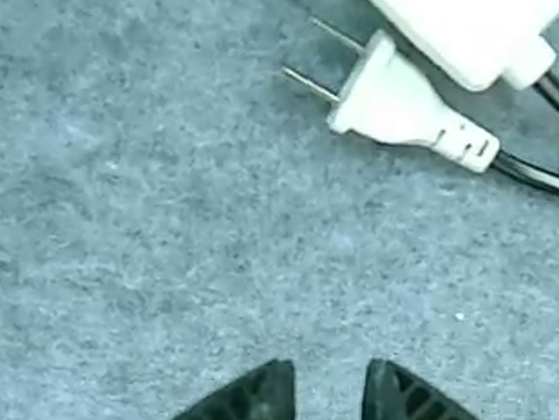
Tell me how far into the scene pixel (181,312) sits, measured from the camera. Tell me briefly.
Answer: Pixel (181,312) is at a depth of 210 millimeters.
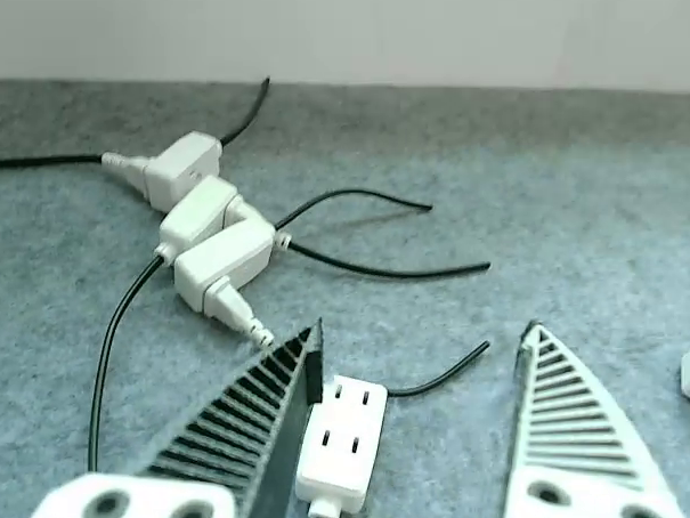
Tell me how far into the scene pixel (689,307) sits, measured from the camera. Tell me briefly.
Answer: Pixel (689,307) is at a depth of 325 millimeters.
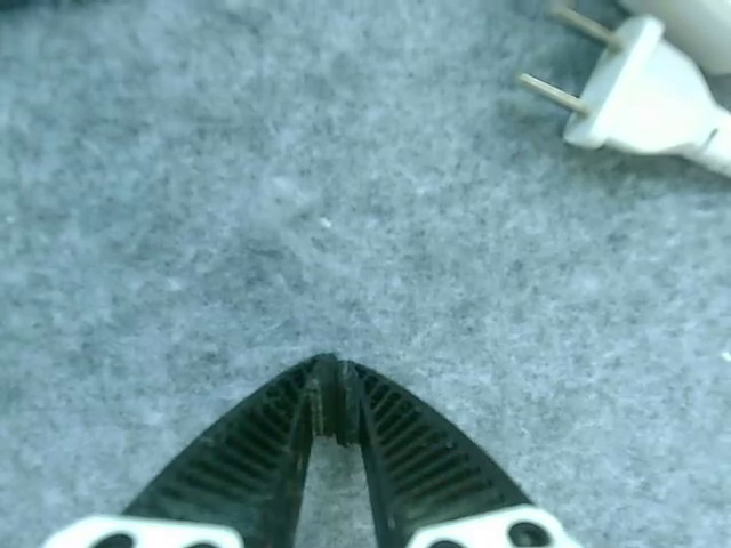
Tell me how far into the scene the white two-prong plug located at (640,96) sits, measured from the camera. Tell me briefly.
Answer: The white two-prong plug located at (640,96) is at a depth of 94 millimeters.
